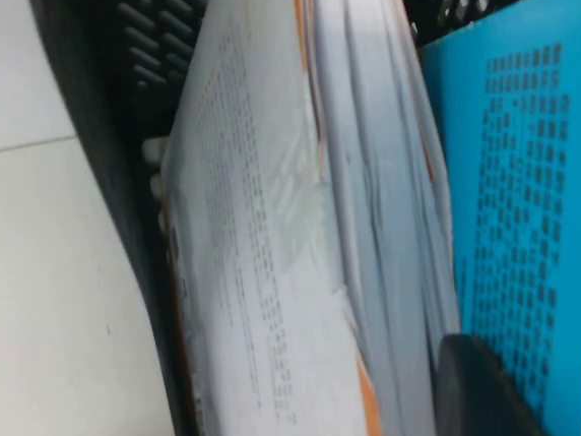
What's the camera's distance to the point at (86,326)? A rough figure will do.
Close to 39 cm.
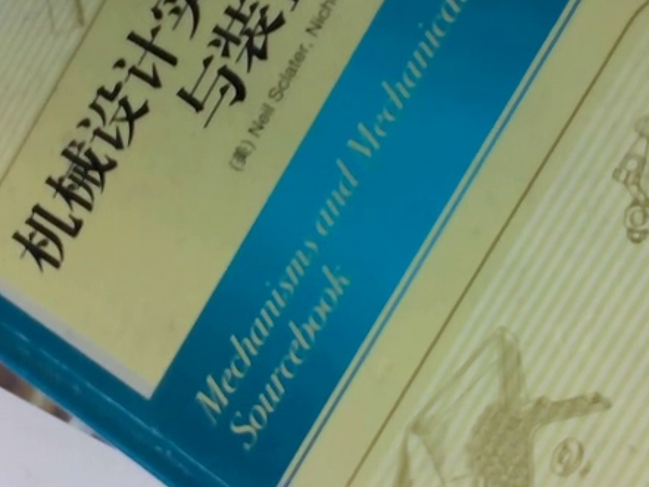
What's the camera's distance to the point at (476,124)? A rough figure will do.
Close to 23 cm.
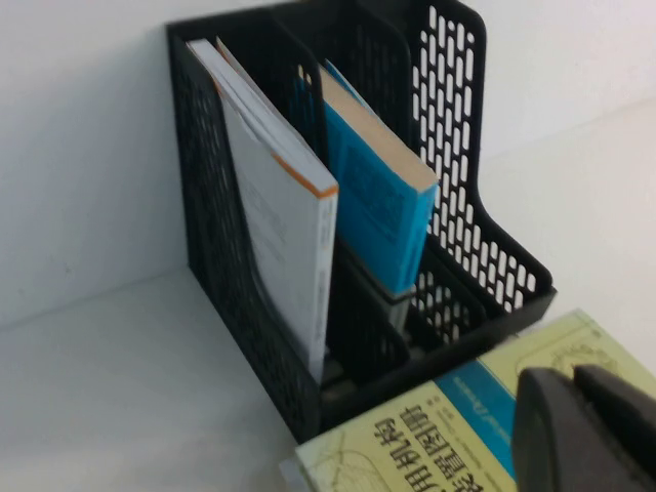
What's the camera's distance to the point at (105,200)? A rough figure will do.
Close to 56 cm.
